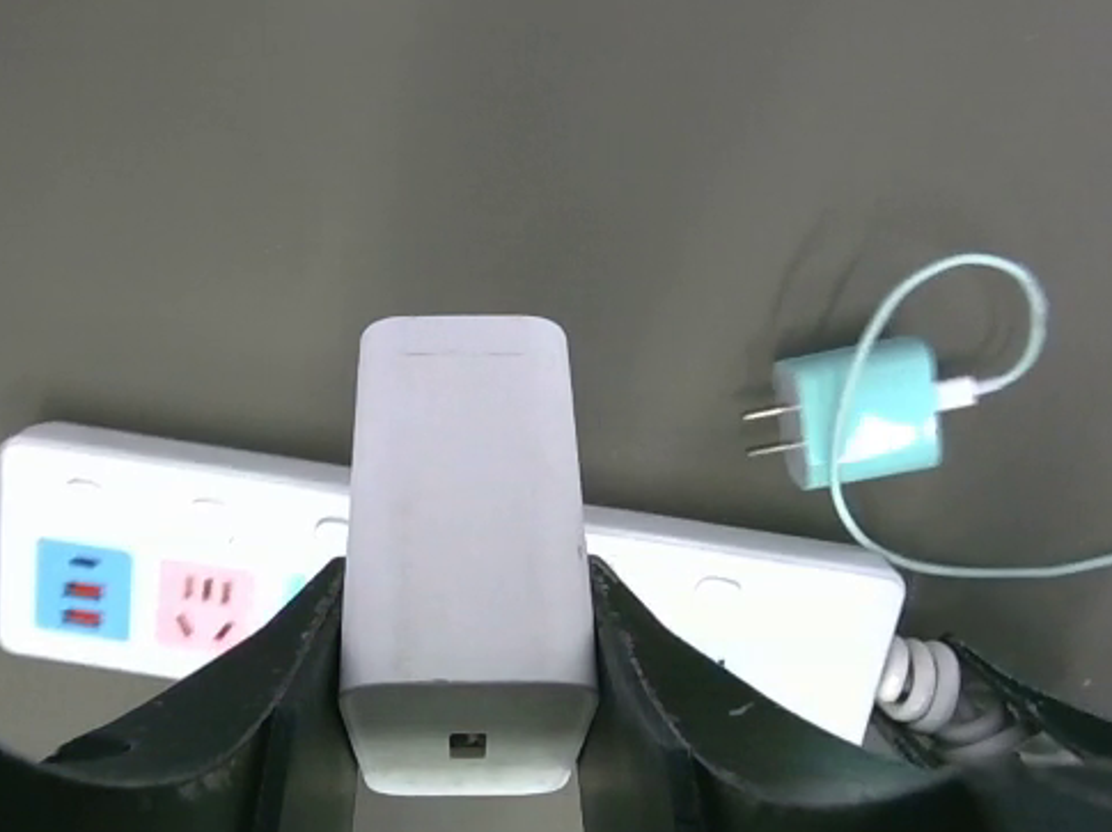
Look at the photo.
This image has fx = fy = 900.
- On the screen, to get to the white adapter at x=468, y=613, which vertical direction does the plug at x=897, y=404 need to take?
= down
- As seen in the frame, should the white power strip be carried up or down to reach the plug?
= up
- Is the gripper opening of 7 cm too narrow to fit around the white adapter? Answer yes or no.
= no
